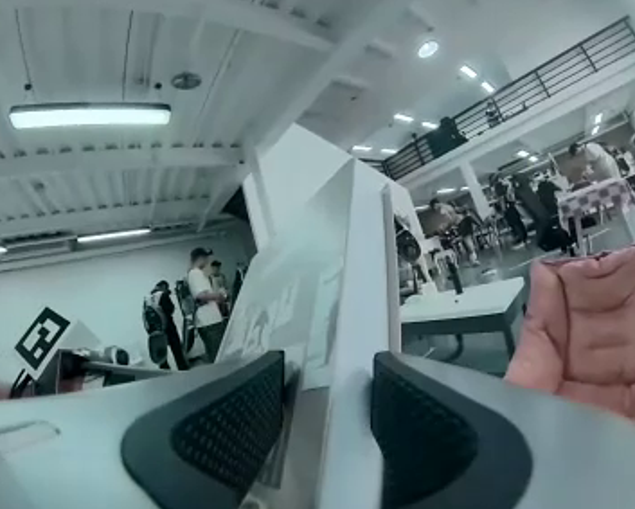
Q1. Say the depth of the spot at pixel (x=182, y=24). Answer in a sentence.
A1. The spot at pixel (x=182, y=24) lies at roughly 1.30 metres from the camera.

Q2. Is the spot at pixel (x=94, y=245) further away from the camera than the spot at pixel (x=211, y=292)? Return a boolean.
A2. true

Q3. Determine the distance from the spot at pixel (x=211, y=292) to the spot at pixel (x=182, y=24). Answer in a sentence.
A3. Measured point to point, the spot at pixel (x=211, y=292) and the spot at pixel (x=182, y=24) are 2.65 metres apart.

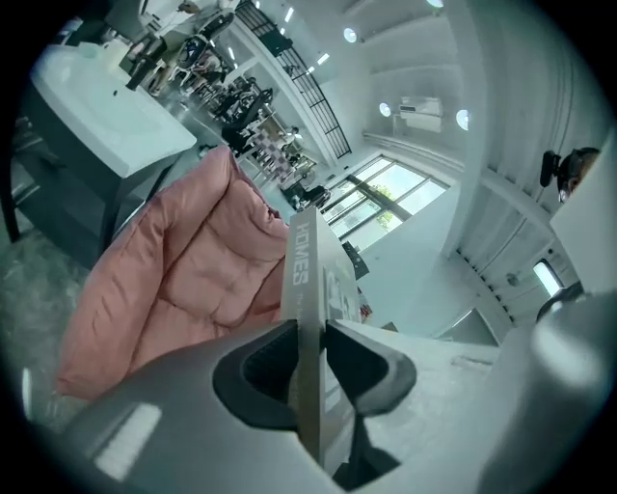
Q4. Say the depth of the spot at pixel (x=214, y=251). Answer in a sentence.
A4. The spot at pixel (x=214, y=251) lies at roughly 0.47 metres from the camera.

Q5. Is the spot at pixel (x=400, y=268) further away from the camera than the spot at pixel (x=276, y=153)? Return a boolean.
A5. true

Q6. Determine the distance from the spot at pixel (x=400, y=268) to the spot at pixel (x=347, y=125). Answer in a sentence.
A6. Measured point to point, the spot at pixel (x=400, y=268) and the spot at pixel (x=347, y=125) are 6.05 metres apart.

